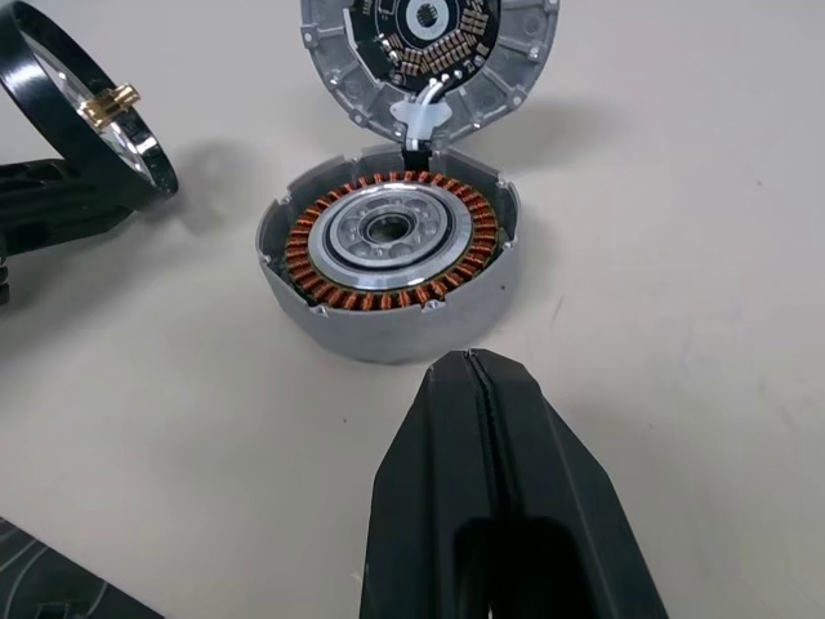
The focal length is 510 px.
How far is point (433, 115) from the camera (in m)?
0.201
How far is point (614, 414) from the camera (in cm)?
15.2
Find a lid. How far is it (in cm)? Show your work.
Position in the image: (419, 71)
Edges: (321, 74), (539, 74)
Span in the image = 539 - 321 = 218 px
Physical span ≈ 8.3 cm
Depth = focal length · physical span / span in the image = 510 · 8.3 / 218 = 19.4 cm
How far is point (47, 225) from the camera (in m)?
0.193
